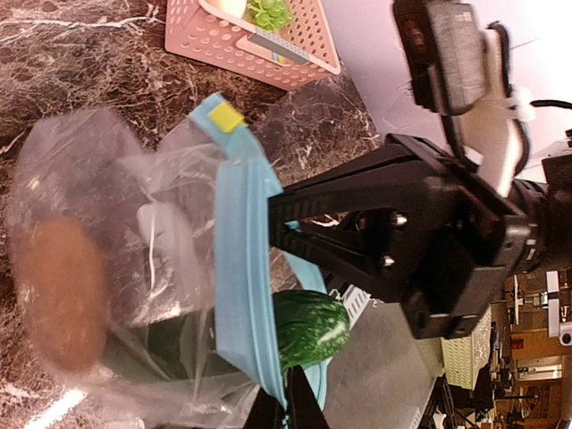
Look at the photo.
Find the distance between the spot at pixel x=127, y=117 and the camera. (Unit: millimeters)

The distance between the lens and the spot at pixel x=127, y=117 is 239 millimetres.

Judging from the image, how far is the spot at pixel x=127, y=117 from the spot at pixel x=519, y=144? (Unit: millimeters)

Measured in 3D, the distance from the spot at pixel x=127, y=117 to the spot at pixel x=519, y=144 is 279 millimetres.

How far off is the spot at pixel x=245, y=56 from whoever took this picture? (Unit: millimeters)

In camera coordinates, the spot at pixel x=245, y=56 has a depth of 305 millimetres.

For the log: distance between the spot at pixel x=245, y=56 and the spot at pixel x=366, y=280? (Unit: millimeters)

Between the spot at pixel x=245, y=56 and the spot at pixel x=366, y=280, the distance is 276 millimetres.

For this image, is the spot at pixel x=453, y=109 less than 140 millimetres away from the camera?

Yes

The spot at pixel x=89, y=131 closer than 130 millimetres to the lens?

No

